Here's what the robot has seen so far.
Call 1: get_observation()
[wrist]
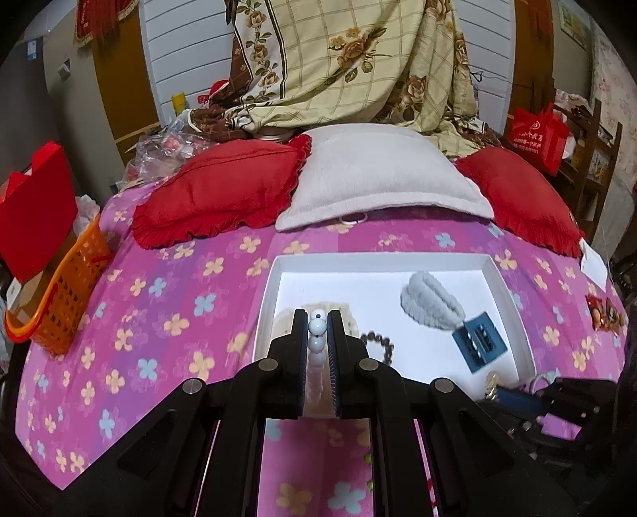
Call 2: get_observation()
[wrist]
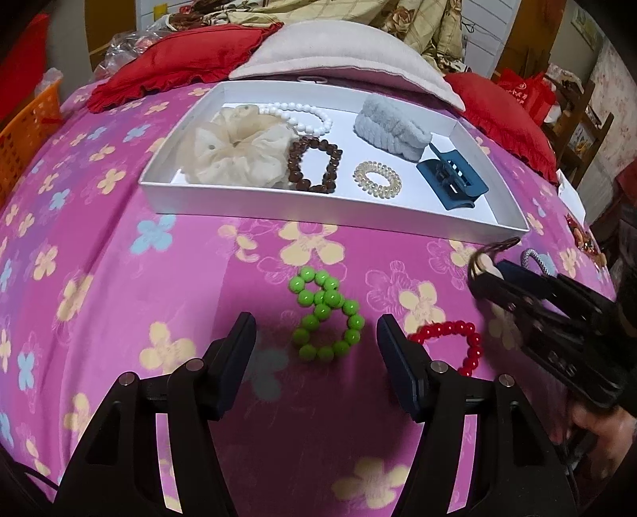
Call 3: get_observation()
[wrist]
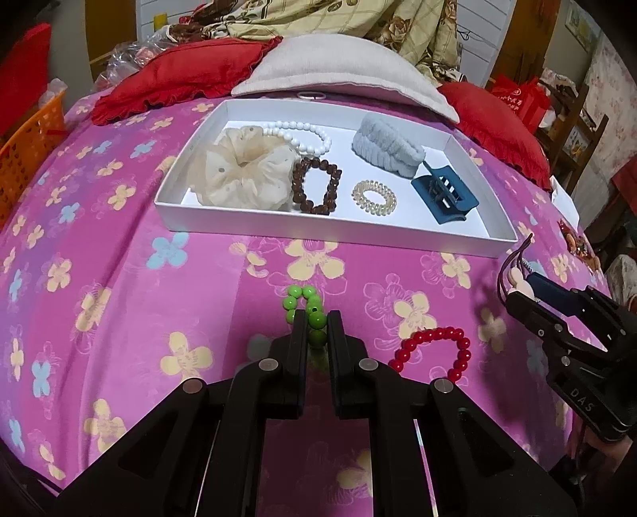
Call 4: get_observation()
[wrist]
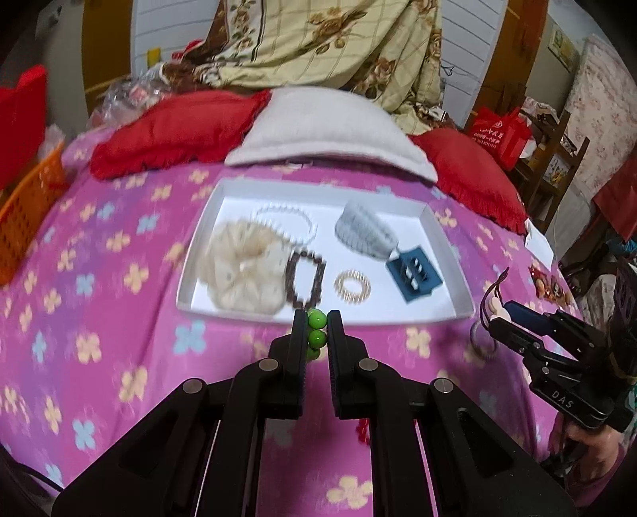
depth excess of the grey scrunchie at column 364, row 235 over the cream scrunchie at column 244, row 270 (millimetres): 56
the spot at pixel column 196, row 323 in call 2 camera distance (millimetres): 127
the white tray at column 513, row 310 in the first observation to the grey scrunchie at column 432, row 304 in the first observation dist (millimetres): 139
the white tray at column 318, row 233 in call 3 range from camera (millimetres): 184
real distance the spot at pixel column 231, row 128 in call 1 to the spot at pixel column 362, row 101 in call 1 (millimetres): 439
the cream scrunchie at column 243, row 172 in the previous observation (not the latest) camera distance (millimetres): 181
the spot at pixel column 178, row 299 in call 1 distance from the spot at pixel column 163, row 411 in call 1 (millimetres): 332
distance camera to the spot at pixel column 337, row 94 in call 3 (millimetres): 392
